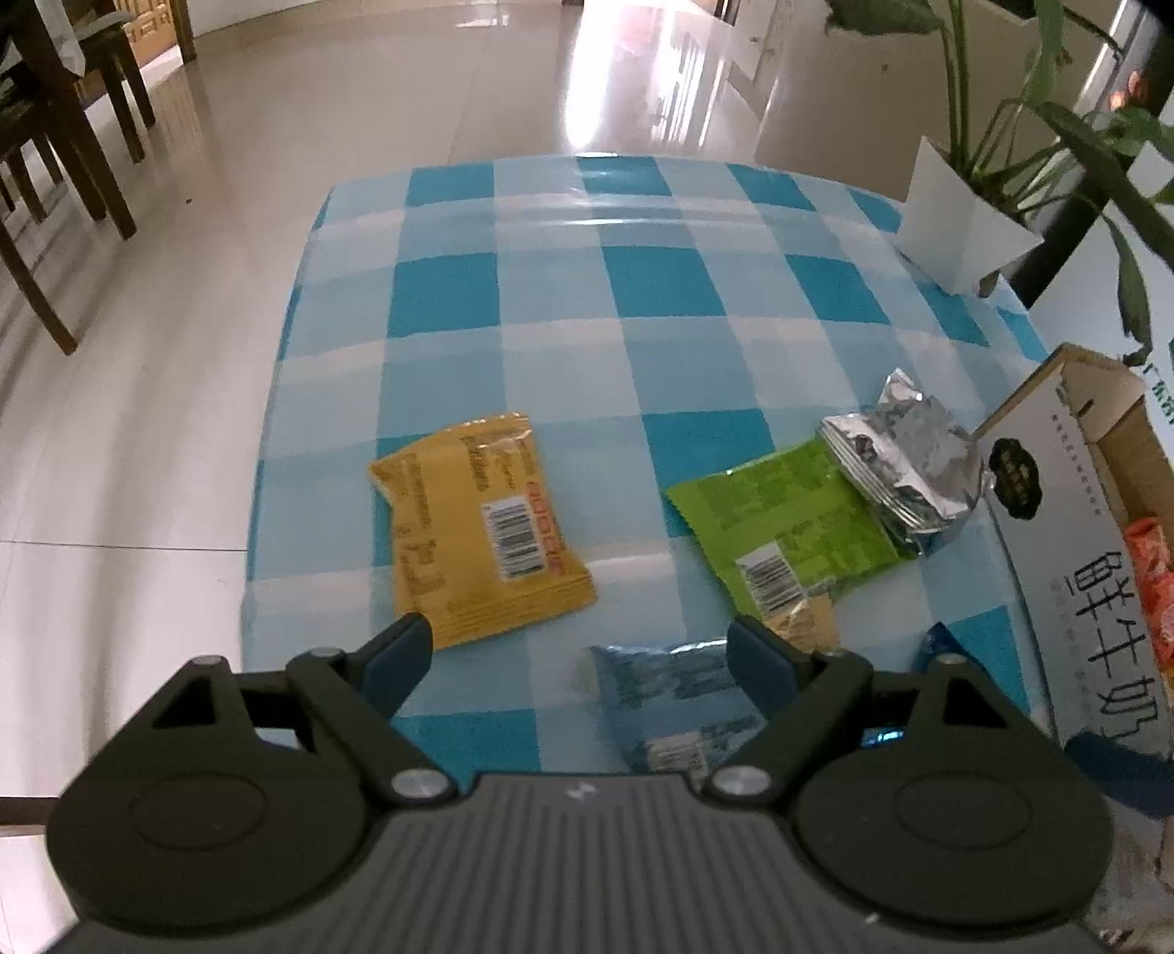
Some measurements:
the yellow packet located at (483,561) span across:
2in
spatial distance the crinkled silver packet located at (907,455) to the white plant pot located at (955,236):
9in
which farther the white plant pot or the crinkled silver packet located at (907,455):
The white plant pot
